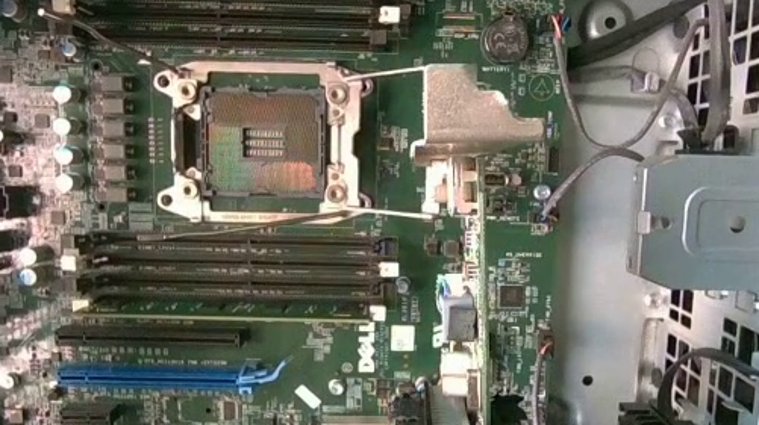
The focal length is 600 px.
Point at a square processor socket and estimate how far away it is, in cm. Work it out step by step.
Pixel: (264, 145)
Edges: (203, 143), (324, 143)
Span in pixels = 324 − 203 = 121 px
True span ≈ 5.8 cm
Depth = focal length × true span ÷ span in pixels = 600 × 5.8 ÷ 121 = 28.8 cm
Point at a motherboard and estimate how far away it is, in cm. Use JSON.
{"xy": [258, 176], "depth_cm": 28.5}
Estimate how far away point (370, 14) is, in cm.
27.3
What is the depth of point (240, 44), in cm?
27.8
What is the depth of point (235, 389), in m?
0.297
